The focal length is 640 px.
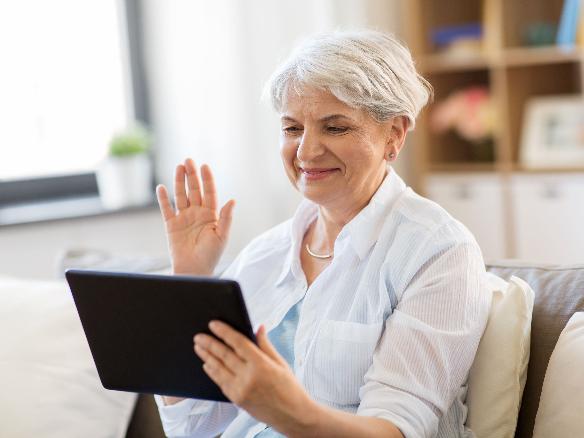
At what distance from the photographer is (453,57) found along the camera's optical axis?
3.20 m

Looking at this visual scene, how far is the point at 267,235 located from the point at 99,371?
0.52 m

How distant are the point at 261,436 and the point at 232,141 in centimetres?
176

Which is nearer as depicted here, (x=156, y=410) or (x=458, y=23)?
(x=156, y=410)

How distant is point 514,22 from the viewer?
121 inches

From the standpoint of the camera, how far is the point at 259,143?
9.31 ft

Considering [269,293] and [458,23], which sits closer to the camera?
[269,293]

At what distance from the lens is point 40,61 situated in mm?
2723

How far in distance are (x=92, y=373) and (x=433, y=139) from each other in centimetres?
246

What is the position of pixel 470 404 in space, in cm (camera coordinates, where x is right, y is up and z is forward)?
(31, -32, 111)

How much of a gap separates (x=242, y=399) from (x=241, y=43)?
2181mm

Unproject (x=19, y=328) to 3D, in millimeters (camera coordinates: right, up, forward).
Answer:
(-600, -241, 1417)

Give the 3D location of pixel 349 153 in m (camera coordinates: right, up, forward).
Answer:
(0.11, 0.12, 1.18)

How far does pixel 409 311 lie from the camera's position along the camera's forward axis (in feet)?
3.41

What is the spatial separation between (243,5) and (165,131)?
2.13 ft

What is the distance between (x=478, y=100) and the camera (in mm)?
3193

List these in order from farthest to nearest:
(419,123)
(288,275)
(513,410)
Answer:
(419,123) > (288,275) > (513,410)

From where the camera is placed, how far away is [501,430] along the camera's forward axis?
3.51 feet

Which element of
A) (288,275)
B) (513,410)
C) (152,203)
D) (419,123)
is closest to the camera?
(513,410)

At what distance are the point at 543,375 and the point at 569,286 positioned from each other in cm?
18

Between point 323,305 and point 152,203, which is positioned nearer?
point 323,305

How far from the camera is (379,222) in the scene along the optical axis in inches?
47.2

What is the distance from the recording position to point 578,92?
3165 millimetres
